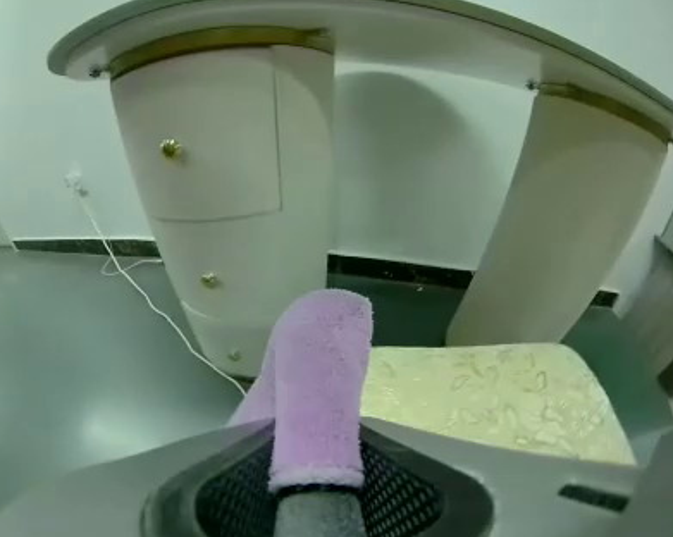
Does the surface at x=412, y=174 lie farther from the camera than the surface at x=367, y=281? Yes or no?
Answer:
no
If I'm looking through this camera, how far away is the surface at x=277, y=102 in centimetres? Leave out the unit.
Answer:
31.2
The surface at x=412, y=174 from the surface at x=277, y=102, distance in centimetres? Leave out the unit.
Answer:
60.5
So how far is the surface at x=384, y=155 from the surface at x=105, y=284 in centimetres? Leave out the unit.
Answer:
125.6
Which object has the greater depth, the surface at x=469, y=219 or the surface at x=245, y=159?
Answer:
surface at x=469, y=219
